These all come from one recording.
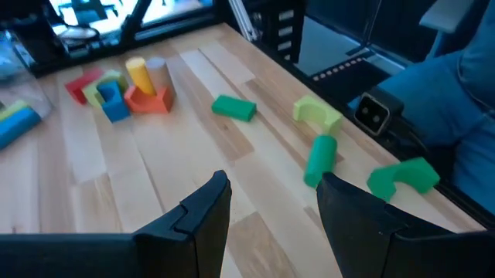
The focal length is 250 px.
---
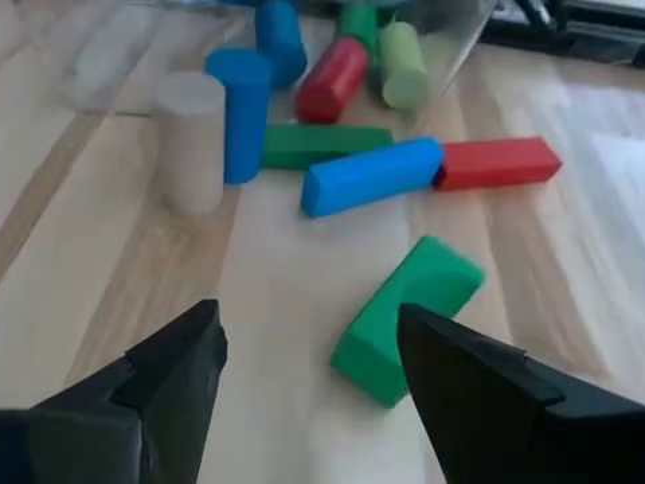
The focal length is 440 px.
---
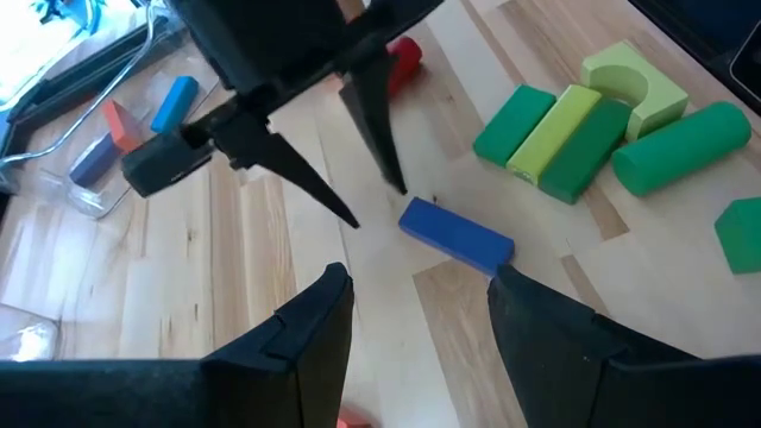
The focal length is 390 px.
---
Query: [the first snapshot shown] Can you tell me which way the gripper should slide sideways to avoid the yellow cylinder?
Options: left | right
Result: right
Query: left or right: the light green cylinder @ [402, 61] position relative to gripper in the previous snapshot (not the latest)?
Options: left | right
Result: right
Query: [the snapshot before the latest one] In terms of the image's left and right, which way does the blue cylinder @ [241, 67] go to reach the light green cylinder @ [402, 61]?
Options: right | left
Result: right
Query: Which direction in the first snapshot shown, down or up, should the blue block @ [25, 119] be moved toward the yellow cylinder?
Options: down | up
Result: up
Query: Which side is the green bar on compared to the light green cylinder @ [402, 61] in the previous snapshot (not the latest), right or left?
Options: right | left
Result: left
